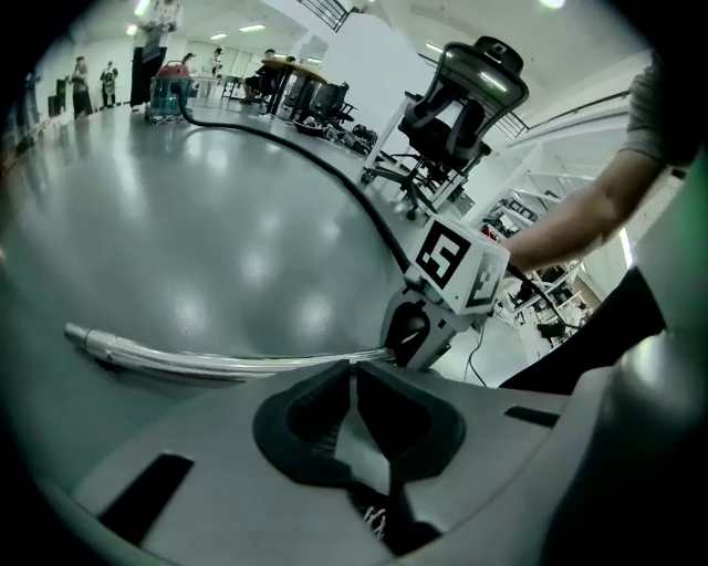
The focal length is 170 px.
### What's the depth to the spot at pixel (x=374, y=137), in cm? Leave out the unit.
331.9

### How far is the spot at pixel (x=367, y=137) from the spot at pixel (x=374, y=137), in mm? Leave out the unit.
161

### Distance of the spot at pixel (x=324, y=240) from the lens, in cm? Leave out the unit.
48.1

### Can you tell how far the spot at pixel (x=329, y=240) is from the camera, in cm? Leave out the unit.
48.9

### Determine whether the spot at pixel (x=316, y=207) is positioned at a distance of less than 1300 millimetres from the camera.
yes

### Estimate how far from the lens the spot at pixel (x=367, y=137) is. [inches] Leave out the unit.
130.8

